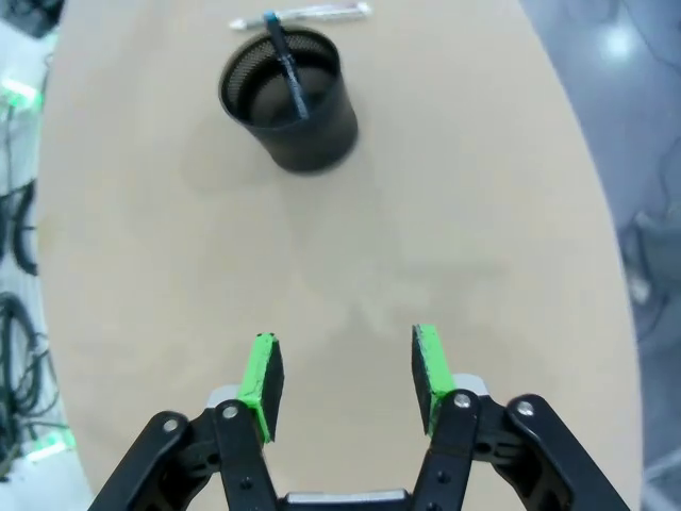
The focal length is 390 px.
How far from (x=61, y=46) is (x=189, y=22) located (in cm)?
25.0

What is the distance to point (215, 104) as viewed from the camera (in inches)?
13.26

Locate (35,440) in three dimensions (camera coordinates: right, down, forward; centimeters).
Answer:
(-51.6, 29.9, 45.3)

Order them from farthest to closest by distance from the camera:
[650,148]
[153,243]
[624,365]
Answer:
[650,148] > [153,243] > [624,365]

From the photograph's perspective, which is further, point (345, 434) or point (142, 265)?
point (142, 265)

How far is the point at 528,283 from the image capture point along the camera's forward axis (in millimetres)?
284

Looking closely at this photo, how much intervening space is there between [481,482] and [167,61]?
0.517 metres

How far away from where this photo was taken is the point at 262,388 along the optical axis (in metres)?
0.113

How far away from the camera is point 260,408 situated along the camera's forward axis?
0.107 meters

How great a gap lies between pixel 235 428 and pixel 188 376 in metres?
0.258

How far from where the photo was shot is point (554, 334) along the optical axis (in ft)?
0.908

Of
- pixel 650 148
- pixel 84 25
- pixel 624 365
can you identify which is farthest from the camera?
pixel 650 148

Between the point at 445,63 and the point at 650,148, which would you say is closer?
the point at 445,63

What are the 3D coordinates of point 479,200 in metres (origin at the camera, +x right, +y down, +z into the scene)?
(0.111, -0.050, 0.294)

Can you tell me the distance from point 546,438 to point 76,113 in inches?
20.76

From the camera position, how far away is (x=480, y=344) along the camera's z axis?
28.6 cm

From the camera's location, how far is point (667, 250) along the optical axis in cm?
79.4

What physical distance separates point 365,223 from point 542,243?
0.146 m

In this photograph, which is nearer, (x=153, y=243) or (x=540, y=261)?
(x=540, y=261)

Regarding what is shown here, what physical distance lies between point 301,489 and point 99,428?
230mm

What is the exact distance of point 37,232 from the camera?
1.193 ft

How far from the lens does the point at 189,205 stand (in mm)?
331

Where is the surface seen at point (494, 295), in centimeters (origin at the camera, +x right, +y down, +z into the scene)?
(12.0, 2.5, 28.7)
